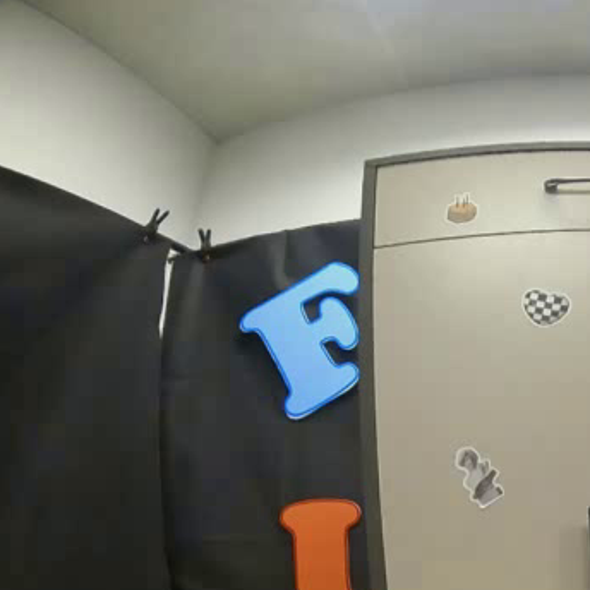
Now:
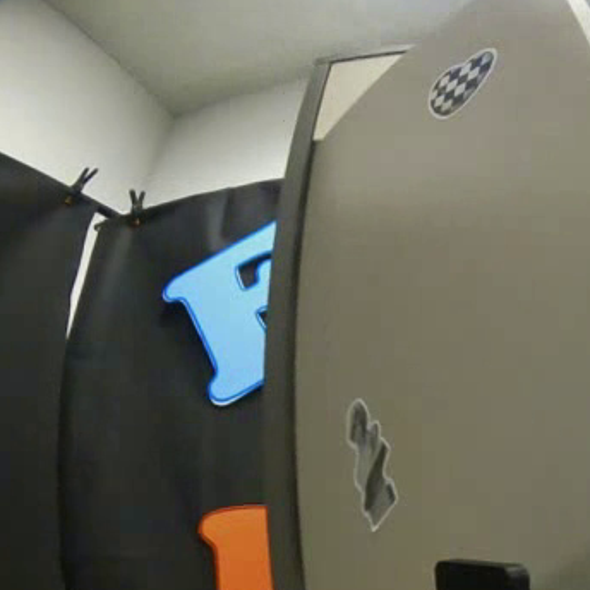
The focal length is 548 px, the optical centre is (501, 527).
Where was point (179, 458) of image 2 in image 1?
[261, 463]
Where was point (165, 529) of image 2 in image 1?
[251, 519]
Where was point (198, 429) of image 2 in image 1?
[277, 439]
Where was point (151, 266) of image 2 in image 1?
[225, 299]
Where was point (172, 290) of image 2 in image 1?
[247, 322]
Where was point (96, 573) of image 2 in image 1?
[191, 555]
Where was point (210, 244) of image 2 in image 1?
[276, 281]
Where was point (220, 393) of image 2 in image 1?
[294, 409]
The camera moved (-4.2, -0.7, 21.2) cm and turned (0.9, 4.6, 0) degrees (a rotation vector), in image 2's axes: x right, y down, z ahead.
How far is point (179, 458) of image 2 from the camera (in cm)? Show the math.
Same point in image 1: (261, 463)
Lens distortion: too large to triangulate
Estimated depth: about 76.2 cm
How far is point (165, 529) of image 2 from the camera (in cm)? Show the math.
Same point in image 1: (251, 519)
Lens distortion: too large to triangulate
Estimated depth: about 75.0 cm
